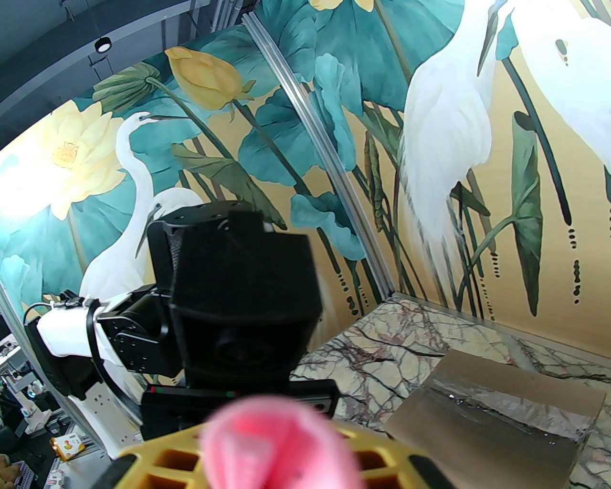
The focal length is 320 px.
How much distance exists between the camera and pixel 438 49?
367 millimetres

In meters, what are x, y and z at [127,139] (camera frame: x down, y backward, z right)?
(-0.280, -0.728, -0.382)

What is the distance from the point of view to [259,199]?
0.828 meters

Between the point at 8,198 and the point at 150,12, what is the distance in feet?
9.558

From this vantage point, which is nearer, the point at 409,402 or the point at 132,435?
the point at 409,402

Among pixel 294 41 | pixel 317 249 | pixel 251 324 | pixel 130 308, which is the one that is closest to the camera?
pixel 251 324

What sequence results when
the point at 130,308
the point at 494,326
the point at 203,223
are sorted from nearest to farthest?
the point at 203,223 < the point at 130,308 < the point at 494,326

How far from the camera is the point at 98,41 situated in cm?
190.5

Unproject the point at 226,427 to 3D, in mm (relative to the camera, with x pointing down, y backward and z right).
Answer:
(52, -81, -14)

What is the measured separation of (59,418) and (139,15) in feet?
11.306

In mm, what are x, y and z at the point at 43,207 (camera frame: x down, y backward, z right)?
(-108, -680, -623)

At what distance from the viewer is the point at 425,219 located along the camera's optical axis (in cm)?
63.7

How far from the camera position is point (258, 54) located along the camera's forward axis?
79.0 centimetres

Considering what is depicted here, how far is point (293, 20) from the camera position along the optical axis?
2.074 feet

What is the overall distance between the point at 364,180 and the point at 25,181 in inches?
36.58

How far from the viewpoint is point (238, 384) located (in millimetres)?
143

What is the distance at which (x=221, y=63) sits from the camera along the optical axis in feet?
2.524

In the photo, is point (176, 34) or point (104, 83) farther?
point (176, 34)

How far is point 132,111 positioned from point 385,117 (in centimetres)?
62.1

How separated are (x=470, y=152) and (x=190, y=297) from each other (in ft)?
1.703

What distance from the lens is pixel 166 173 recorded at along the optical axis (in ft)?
2.504

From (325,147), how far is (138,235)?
54.4cm
